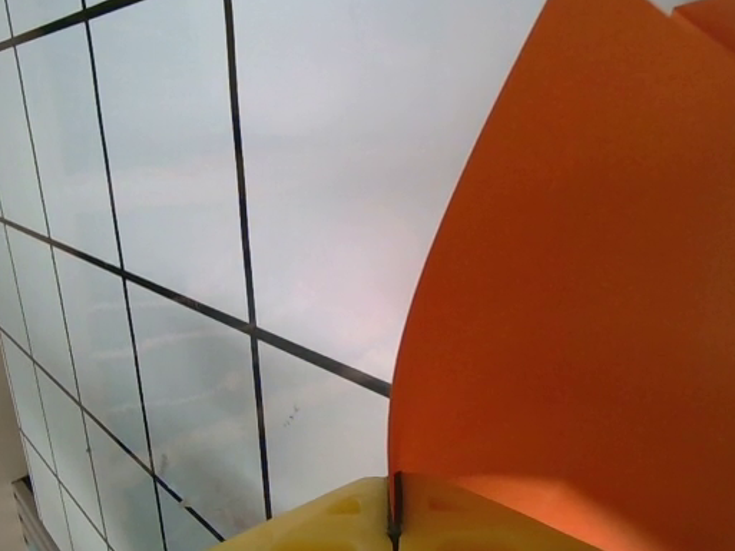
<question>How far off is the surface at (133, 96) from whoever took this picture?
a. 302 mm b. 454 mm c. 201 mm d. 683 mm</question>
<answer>c</answer>
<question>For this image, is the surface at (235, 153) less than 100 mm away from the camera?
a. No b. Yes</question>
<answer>a</answer>
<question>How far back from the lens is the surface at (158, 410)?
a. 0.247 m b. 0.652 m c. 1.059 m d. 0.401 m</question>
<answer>a</answer>
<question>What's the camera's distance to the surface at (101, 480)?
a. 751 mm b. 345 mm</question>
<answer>b</answer>
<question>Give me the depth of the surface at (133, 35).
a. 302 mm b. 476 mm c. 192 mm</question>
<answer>c</answer>
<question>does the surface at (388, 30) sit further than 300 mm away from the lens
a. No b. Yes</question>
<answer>a</answer>
